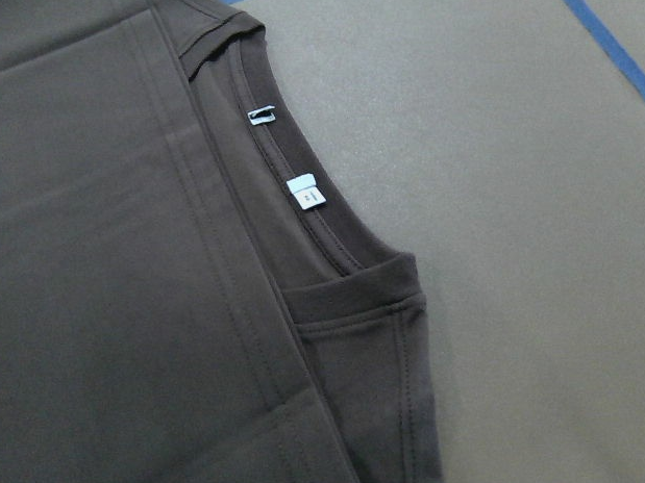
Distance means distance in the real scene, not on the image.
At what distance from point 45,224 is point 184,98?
9.8 cm

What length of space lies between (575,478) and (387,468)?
6.7cm

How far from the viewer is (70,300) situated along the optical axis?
0.721ft

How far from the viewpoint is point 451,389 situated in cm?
18.9

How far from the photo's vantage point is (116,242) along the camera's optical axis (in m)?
0.231

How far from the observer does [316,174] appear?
0.237 m

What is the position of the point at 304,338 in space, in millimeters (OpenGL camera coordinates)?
(-7, -41, -203)

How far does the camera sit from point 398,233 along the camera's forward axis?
0.724 feet

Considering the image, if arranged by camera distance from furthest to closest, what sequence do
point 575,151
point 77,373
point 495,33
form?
point 495,33, point 575,151, point 77,373

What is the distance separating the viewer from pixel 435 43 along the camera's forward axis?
0.269 m

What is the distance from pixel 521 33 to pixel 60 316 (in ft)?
0.908

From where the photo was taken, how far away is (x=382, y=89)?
25.8cm

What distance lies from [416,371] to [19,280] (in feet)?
0.613

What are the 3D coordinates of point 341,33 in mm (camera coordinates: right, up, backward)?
(11, 121, -279)

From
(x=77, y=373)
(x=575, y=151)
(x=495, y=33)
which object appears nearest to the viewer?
(x=77, y=373)

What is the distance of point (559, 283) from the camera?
0.203m

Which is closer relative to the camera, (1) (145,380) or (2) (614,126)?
(1) (145,380)

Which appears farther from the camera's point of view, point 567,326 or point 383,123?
point 383,123

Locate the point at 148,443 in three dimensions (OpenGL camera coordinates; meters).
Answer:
(-0.069, -0.080, -0.189)

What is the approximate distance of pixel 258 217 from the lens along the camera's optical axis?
9.04 inches

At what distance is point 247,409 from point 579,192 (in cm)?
17.5

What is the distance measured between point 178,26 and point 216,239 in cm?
15.2
